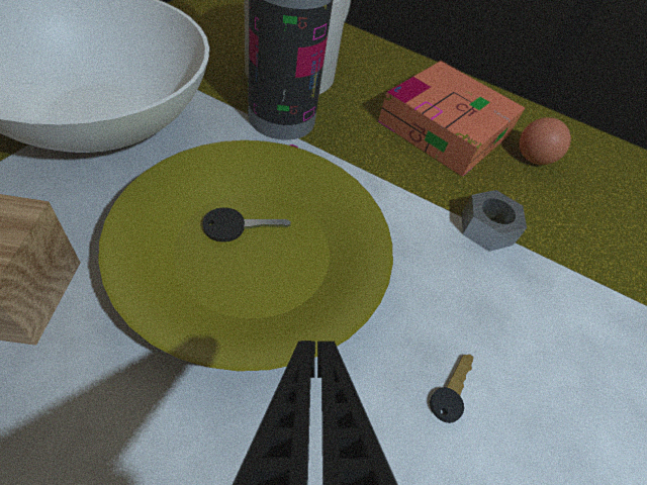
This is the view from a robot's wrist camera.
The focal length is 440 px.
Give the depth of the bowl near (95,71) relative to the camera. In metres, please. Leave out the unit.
0.370
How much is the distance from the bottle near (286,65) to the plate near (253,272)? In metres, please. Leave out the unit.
0.150
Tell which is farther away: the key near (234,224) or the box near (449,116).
box
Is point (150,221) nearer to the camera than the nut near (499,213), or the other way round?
point (150,221)
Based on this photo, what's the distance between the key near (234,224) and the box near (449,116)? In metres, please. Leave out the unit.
0.200
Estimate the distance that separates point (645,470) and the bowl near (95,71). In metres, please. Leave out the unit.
0.475
